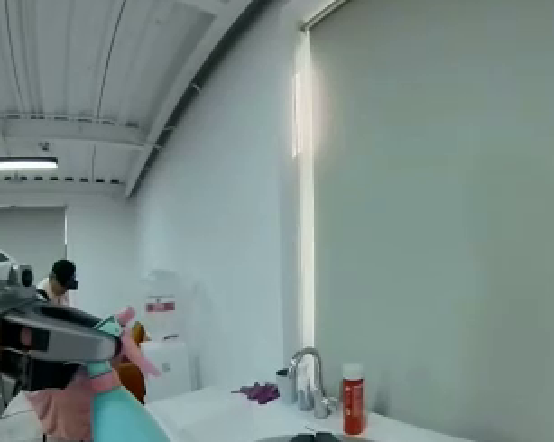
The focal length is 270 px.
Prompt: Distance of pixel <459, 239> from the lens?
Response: I'd say 69.8 centimetres.

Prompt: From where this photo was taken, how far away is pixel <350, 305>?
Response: 97.6 centimetres from the camera.

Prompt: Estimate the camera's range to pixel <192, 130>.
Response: Approximately 232.6 centimetres.

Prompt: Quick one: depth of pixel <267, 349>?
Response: I'd say 113.4 centimetres.

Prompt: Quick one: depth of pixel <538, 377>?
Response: 43.3 centimetres, roughly.

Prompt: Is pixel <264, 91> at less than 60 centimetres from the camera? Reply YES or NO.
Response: NO

